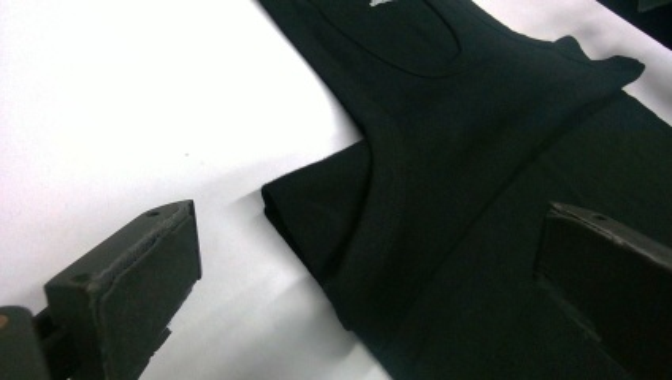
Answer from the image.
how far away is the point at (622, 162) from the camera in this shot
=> Looks like 25.3cm.
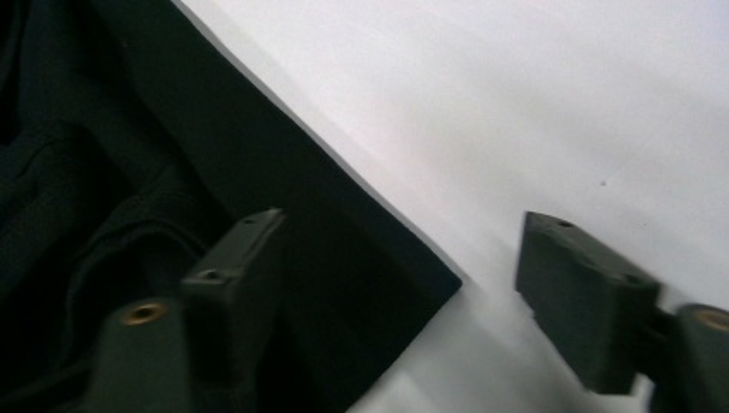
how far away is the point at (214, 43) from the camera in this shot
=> Looks like 18.1cm.
